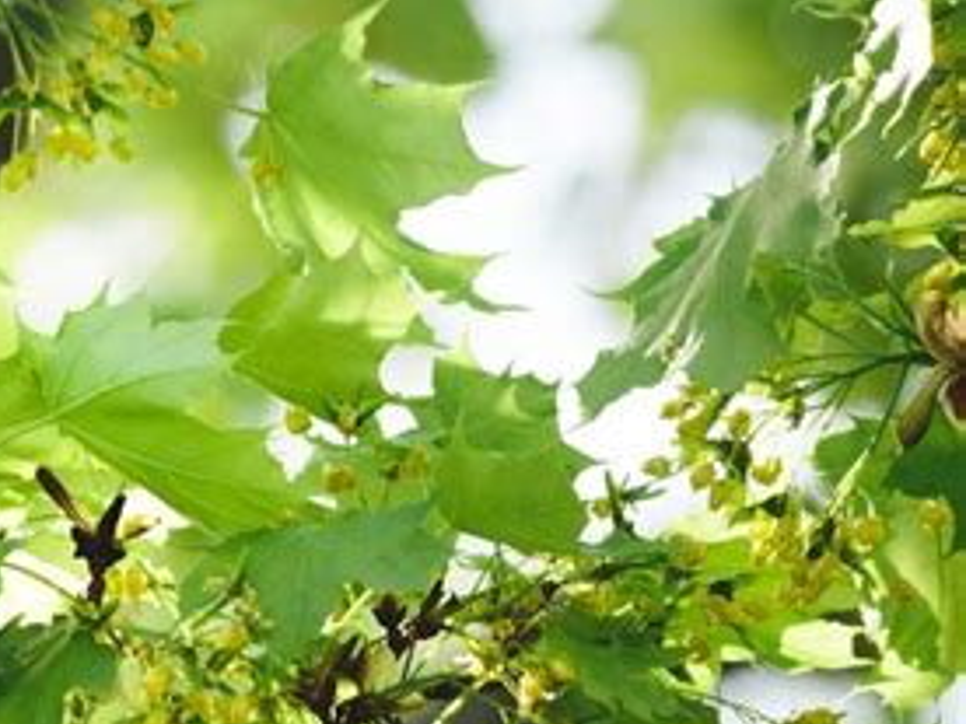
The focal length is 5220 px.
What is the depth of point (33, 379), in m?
1.589
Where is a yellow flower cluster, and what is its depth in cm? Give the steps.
Pixel: (99, 85)
Endpoints: (1, 180), (173, 12)
Size in pixels = √((173 − 1)² + (180 − 12)²) = 240 px
Actual size ≈ 7.7 cm
Distance = focal length × actual size / size in pixels = 5220 × 7.7 / 240 = 167.5 cm
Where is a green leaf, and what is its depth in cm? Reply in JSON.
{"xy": [117, 414], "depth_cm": 156.3}
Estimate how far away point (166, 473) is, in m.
1.569
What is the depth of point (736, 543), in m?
1.606
